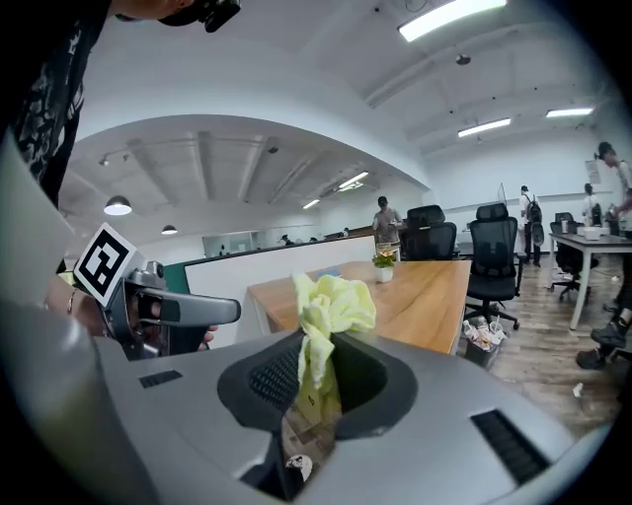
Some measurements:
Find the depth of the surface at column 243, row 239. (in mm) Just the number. 5603
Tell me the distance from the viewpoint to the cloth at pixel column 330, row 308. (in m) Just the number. 0.107
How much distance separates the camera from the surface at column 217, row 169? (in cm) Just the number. 362.8
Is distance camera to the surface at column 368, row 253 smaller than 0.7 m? no
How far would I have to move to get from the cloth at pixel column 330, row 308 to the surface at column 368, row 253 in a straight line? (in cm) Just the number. 165.0
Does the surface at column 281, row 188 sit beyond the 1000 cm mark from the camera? no
